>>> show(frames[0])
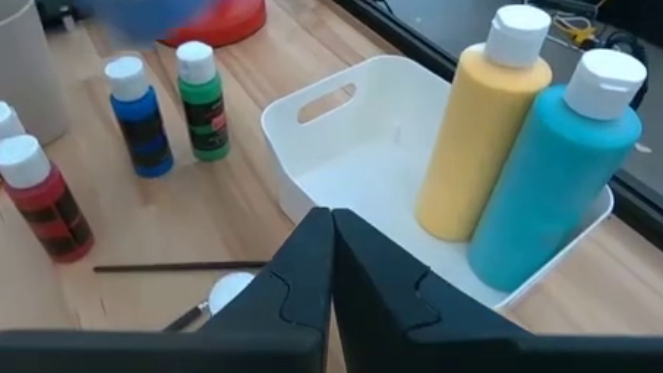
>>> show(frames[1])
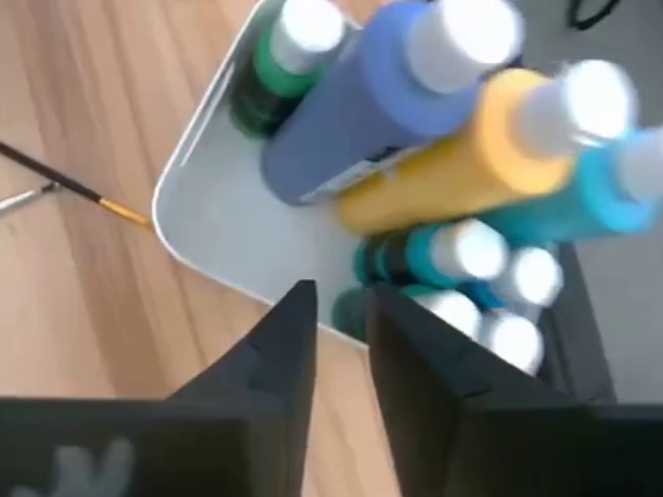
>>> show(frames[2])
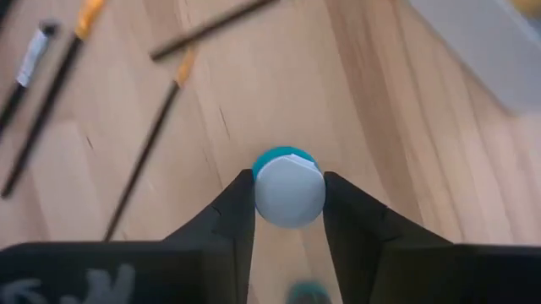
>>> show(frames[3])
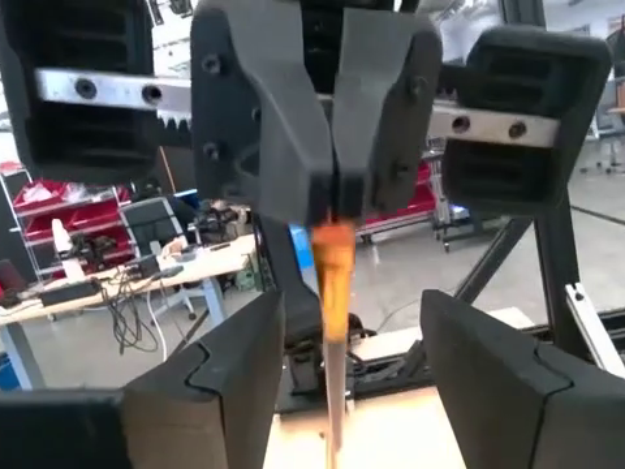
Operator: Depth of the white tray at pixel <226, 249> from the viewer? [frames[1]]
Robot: approx. 26.4 cm
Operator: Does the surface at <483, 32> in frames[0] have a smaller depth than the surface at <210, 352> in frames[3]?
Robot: no
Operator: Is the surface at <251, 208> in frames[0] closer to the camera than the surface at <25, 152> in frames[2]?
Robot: no
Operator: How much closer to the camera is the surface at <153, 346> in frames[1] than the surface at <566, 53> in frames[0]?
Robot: 183.9 cm
